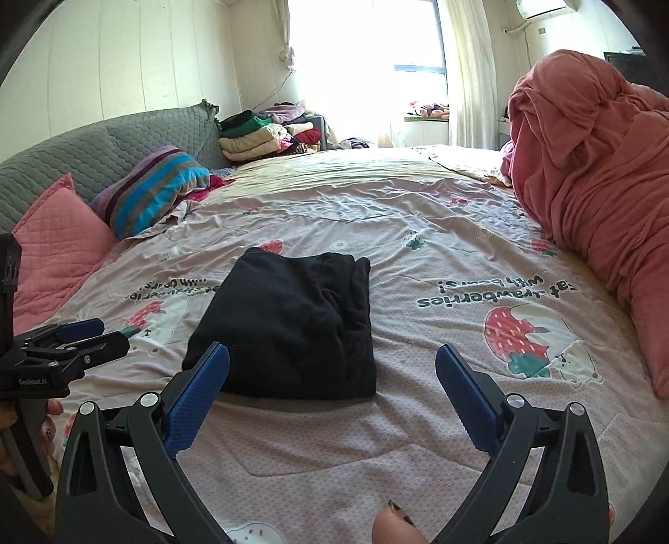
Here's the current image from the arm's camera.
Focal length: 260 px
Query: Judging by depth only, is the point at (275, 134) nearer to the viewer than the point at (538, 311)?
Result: no
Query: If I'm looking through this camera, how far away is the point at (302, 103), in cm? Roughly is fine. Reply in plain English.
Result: The estimated depth of the point at (302, 103) from the camera is 234 centimeters.
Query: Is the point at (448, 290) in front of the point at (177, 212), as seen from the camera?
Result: yes
